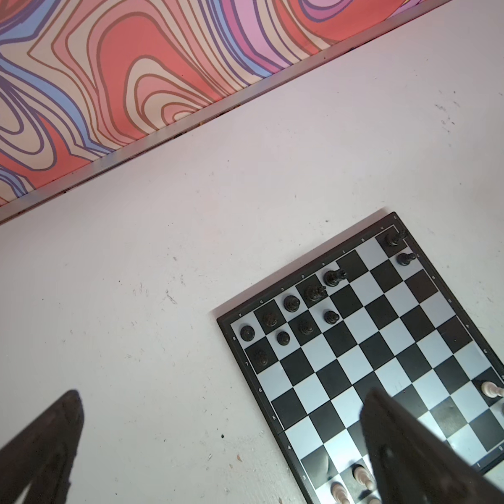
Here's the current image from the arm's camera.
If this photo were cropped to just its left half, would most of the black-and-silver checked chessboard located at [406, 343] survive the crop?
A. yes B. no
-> B.
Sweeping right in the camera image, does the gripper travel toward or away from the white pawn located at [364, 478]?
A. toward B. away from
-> A.
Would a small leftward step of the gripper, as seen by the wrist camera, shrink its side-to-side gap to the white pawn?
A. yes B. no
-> B.
